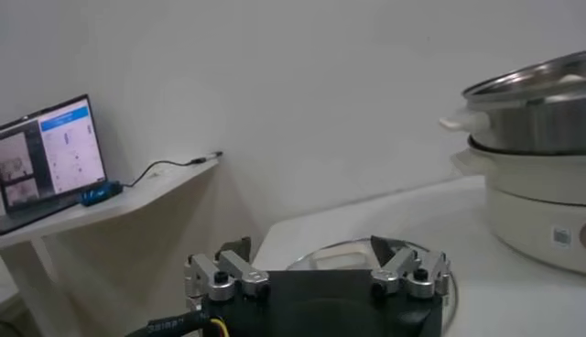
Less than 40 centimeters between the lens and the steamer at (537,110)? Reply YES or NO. YES
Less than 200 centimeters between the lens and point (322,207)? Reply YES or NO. YES
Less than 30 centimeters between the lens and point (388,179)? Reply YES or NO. NO
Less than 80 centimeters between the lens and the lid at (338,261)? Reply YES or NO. YES
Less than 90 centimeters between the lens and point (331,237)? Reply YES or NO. YES
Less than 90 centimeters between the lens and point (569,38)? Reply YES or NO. YES
